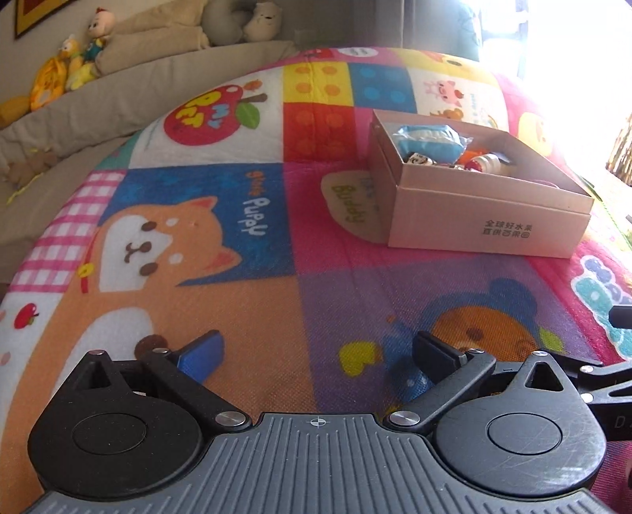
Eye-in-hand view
Input: Going by depth from the camera, is the surface at [474, 197] the nearer one relative to the surface at [497, 40]?
Output: Yep.
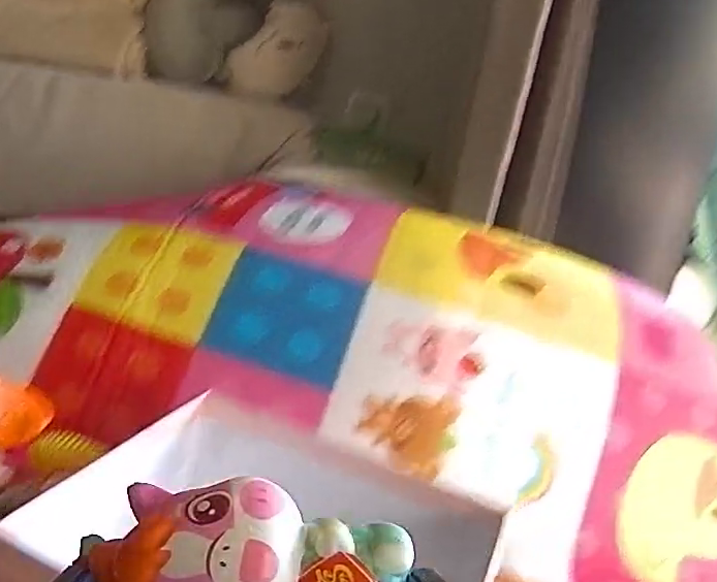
Input: Going by depth from the camera, is the surface at [423, 441] the nearer one relative to the surface at [457, 79]?
Output: Yep.
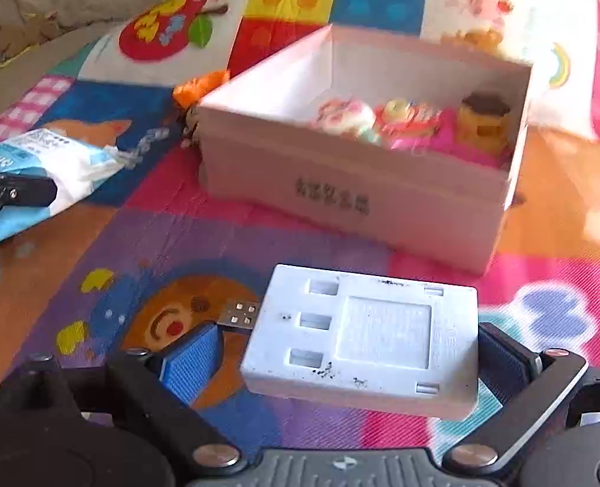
Input: Going by depth from the camera, is the surface at [118, 16] the nearer one relative to the surface at [117, 362]?
Output: Nope.
